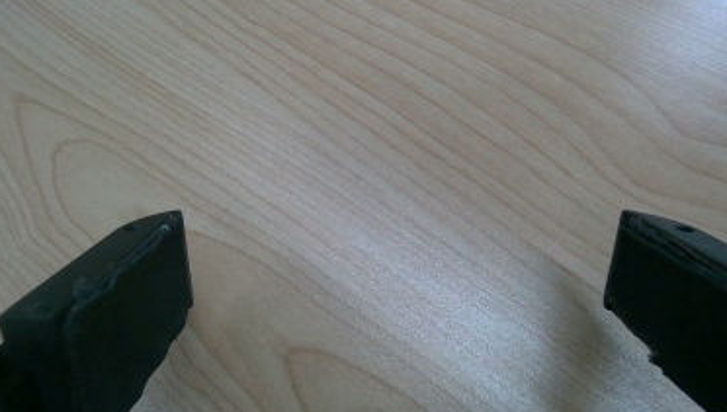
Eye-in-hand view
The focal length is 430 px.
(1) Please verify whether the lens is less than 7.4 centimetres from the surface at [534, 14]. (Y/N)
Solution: N
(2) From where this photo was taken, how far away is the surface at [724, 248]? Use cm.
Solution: 7 centimetres
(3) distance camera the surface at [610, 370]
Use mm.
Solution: 99 millimetres
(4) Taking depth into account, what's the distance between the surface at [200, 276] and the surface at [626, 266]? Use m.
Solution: 0.10 metres
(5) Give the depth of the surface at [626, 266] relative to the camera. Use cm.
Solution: 8 centimetres
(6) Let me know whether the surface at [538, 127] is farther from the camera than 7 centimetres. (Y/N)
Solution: Y
